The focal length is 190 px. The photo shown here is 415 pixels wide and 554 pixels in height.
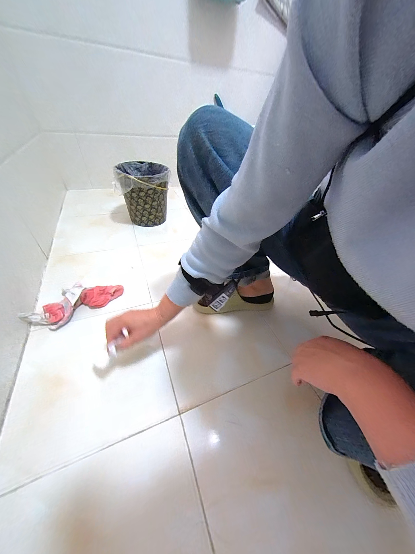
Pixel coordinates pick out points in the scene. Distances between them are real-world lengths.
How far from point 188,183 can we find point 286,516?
57.9cm

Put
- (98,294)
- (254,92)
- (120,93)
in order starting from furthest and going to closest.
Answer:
(254,92)
(120,93)
(98,294)

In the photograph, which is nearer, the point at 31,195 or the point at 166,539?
the point at 166,539

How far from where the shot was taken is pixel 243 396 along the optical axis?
409 millimetres

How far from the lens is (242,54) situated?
0.999 meters

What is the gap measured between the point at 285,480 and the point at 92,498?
315mm

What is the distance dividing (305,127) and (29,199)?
1399 millimetres

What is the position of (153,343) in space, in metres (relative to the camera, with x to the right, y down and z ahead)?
(-0.136, 0.168, 0.471)

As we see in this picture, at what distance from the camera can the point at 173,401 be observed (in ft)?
1.297

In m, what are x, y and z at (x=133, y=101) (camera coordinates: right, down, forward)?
(-0.398, -0.942, 1.002)

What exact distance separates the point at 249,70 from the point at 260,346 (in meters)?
1.508

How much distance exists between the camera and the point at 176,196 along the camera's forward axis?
1.191 meters

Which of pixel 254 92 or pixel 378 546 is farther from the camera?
pixel 254 92

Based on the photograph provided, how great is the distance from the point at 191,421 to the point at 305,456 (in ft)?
0.724

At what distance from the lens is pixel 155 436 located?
0.350m

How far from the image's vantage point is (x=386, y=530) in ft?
0.960

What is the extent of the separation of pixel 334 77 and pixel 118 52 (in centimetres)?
115.0

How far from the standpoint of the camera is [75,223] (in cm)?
84.2

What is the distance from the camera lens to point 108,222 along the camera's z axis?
0.874 meters

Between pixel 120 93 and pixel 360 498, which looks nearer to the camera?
pixel 360 498

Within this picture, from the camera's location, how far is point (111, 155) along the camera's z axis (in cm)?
105.4

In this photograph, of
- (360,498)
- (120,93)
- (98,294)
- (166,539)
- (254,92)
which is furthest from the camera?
(254,92)

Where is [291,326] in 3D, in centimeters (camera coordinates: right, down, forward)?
(24.9, 14.8, 55.7)
